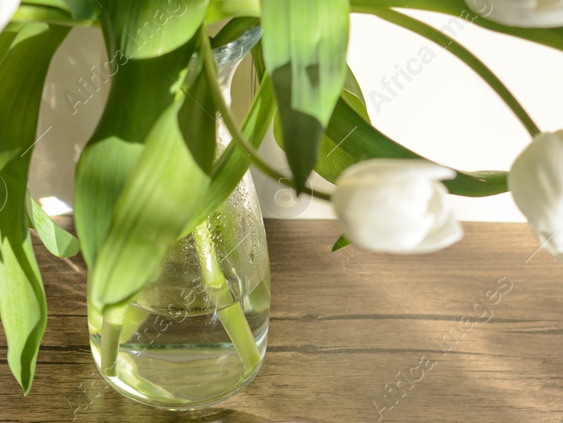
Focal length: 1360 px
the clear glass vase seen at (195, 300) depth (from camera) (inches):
26
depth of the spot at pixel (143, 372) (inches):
28
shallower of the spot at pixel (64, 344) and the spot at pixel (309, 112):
spot at pixel (309, 112)
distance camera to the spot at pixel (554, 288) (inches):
31
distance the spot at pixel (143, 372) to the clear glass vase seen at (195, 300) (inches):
2
